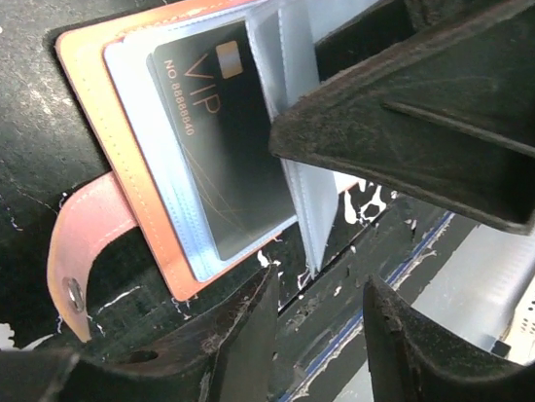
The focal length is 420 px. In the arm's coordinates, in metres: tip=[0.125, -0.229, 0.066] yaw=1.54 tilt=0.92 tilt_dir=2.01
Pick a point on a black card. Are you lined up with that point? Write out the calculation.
Black card: pixel (206, 77)
Spot straight below the gripper: (232, 231)
Offset right in the image ~ -0.006 m
Offset up in the image ~ 0.063 m
Image right, in the arm's axes = (cos(yaw), sin(yaw)) = (cos(1.54), sin(1.54)) = (0.031, 1.000)
Image up, in the arm's axes = (-sin(yaw), cos(yaw)) = (-1.000, 0.031)
Move = offset right * image right + offset up * image up = -0.006 * (0.031, 1.000) + 0.063 * (-1.000, 0.031) = (-0.063, -0.004) m
Goal = tip + move = (0.125, -0.229) + (-0.063, -0.004) = (0.062, -0.233) m
Length of the move = sqrt((-0.063)**2 + (-0.004)**2) = 0.063 m
Lined up (within 0.02 m)? 0.063 >= 0.02, so no
